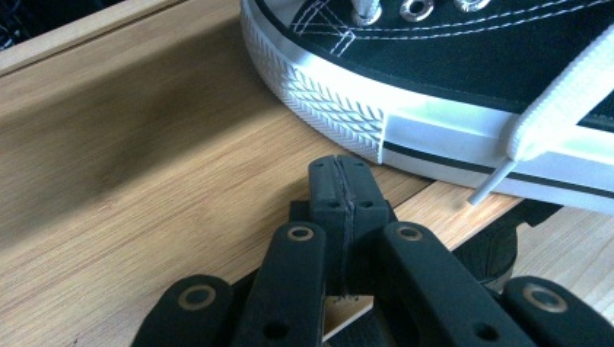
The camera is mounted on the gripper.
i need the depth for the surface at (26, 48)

around 18.9 centimetres

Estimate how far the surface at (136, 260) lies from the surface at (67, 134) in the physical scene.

around 8.4 centimetres

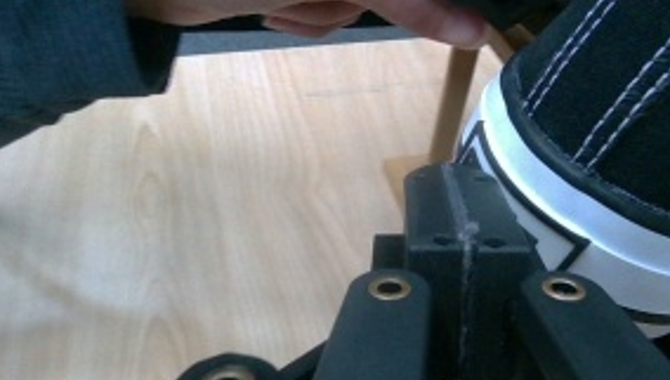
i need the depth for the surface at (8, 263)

around 35.2 centimetres

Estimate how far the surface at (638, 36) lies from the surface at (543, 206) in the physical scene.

around 4.5 centimetres

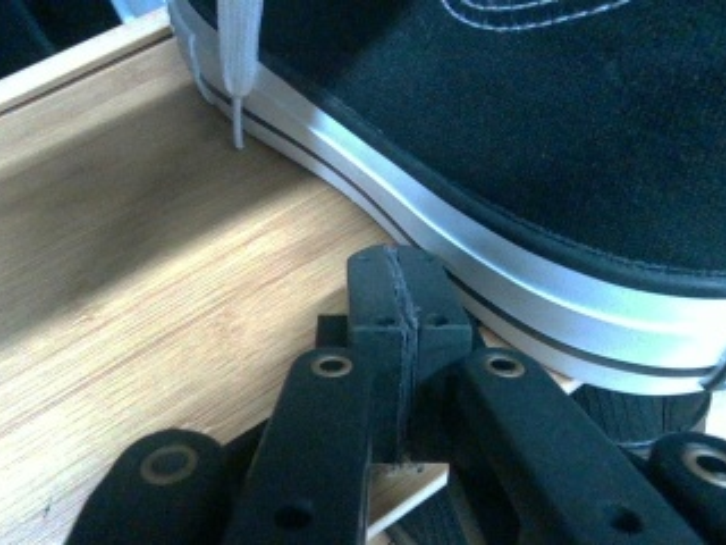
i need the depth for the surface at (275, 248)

around 13.5 centimetres

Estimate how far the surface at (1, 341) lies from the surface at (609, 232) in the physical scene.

around 15.3 centimetres

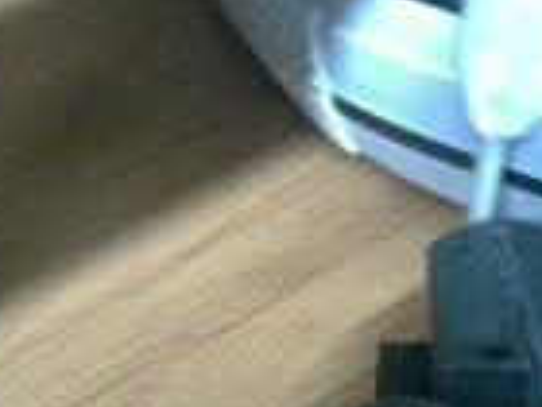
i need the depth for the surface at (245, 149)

around 14.9 centimetres

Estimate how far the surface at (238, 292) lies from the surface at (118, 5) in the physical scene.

around 8.2 centimetres

